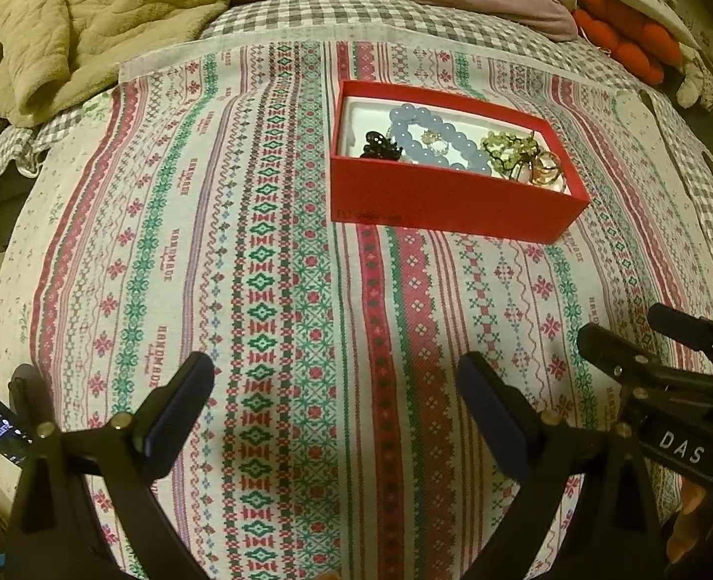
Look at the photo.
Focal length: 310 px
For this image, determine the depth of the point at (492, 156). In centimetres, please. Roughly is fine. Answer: roughly 19 cm
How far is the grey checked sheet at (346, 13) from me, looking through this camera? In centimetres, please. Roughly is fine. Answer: roughly 29 cm
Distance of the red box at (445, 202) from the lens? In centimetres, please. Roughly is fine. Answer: roughly 18 cm
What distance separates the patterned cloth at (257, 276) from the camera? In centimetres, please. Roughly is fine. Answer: roughly 18 cm
